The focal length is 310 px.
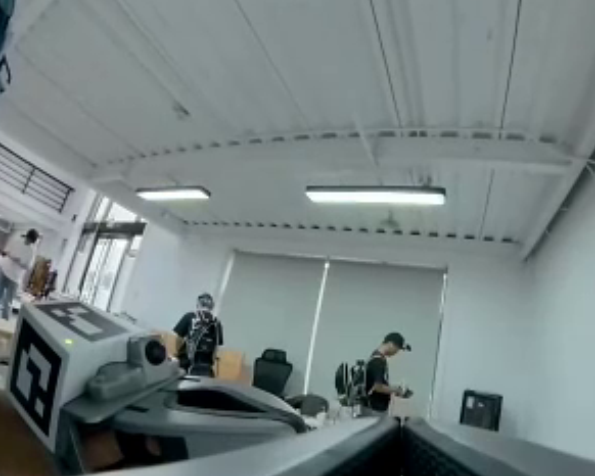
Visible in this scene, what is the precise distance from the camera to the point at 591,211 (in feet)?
4.714

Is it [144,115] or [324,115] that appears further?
[144,115]

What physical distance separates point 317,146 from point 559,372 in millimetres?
2685

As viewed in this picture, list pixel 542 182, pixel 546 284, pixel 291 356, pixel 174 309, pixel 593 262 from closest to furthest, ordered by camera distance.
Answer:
1. pixel 593 262
2. pixel 542 182
3. pixel 546 284
4. pixel 291 356
5. pixel 174 309

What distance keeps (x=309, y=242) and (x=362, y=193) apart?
2.240 m

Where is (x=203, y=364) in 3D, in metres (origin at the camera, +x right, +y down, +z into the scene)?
(-1.052, 1.309, 3.256)

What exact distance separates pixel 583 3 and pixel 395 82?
1.119 m

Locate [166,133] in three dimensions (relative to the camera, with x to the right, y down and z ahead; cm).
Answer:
(-128.6, -99.1, 304.1)

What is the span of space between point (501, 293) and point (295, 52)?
3.252 metres

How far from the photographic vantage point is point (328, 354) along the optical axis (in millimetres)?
3969

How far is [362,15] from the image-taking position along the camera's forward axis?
55.83 inches

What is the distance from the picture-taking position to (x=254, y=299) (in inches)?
190.18

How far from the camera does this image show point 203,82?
225.8cm

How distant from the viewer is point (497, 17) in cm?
111.0

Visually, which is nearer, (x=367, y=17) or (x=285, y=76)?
(x=367, y=17)

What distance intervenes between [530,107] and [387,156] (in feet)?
3.400

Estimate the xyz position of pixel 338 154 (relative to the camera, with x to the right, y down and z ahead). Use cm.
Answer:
(29.5, -65.1, 237.8)

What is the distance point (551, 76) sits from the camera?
1.223 meters

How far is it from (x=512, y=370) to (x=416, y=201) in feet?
7.641

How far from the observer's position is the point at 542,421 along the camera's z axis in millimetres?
1786

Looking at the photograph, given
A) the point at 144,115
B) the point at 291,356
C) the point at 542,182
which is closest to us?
the point at 542,182

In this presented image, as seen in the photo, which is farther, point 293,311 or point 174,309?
point 174,309

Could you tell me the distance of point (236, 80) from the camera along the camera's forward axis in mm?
2153
